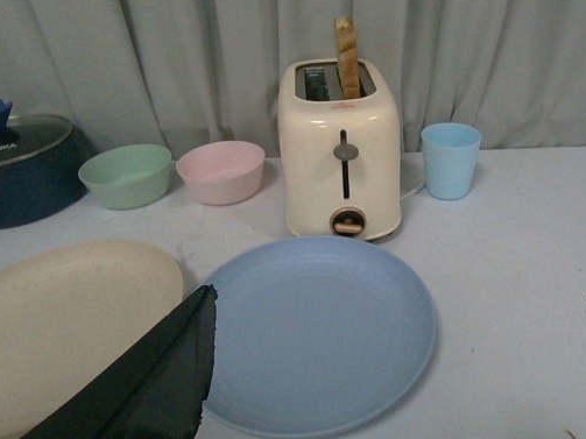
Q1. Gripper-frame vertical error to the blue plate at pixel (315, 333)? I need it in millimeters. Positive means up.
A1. -261

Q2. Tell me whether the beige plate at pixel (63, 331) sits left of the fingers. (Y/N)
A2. Y.

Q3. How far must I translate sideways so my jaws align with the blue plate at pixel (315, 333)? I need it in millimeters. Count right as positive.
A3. -39

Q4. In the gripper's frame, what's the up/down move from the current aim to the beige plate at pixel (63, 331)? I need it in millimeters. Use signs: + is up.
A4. -267

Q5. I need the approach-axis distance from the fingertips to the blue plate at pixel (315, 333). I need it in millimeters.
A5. 222

